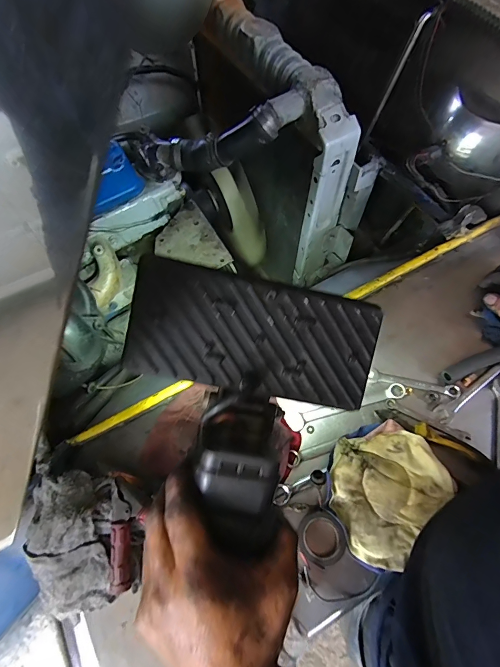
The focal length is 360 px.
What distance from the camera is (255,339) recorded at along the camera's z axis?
29.9 centimetres

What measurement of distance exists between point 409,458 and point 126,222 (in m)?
0.67

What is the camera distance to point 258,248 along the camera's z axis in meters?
0.94

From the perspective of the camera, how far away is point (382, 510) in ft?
1.41

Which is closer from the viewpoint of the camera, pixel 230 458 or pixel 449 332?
pixel 230 458

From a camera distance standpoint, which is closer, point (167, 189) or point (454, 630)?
point (454, 630)

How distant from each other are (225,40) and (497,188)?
61.4 cm

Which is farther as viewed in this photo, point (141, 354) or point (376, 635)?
point (376, 635)

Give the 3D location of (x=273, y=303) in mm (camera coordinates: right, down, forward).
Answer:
(20, -25, 296)

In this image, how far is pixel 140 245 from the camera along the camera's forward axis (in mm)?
815

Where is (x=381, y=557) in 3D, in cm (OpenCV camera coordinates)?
(15.3, 25.9, 41.1)

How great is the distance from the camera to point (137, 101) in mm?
1024

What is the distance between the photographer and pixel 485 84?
58.2 cm

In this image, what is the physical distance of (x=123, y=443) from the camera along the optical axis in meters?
0.47

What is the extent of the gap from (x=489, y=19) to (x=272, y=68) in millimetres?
341

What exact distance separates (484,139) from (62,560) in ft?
2.80

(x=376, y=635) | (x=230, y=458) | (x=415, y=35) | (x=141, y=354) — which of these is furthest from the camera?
(x=415, y=35)

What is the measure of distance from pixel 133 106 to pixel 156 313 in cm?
99.2

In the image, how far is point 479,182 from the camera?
62.5 cm

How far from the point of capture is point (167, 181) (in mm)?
729

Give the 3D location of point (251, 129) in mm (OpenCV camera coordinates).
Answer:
(2, -351, 612)

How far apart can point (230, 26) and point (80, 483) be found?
859 millimetres

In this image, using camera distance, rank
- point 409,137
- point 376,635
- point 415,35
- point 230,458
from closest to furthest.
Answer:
point 230,458
point 376,635
point 415,35
point 409,137
